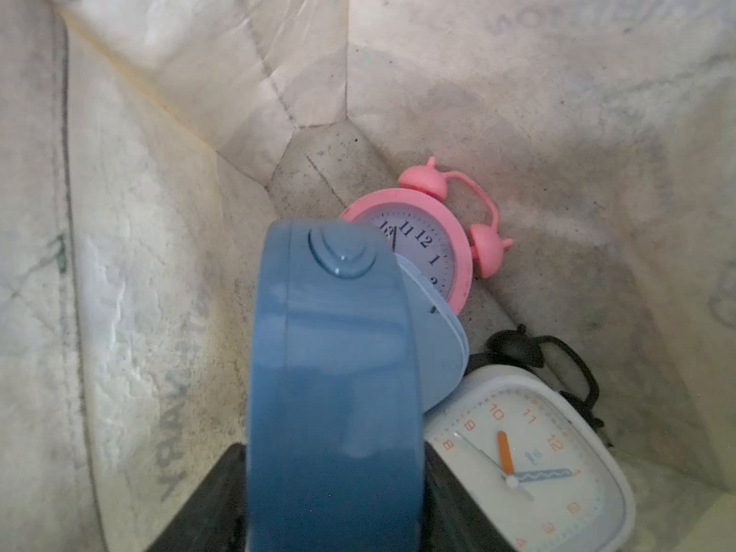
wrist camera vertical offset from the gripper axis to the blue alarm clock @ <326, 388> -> up: 36 millimeters
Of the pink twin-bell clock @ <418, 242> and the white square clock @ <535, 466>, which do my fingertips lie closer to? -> the white square clock
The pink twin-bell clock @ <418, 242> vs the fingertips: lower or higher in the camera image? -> higher
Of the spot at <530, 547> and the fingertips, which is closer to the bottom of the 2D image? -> the spot at <530, 547>
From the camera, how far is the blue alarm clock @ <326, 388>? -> 71 millimeters
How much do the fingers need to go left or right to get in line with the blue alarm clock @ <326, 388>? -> left: 1 millimeter
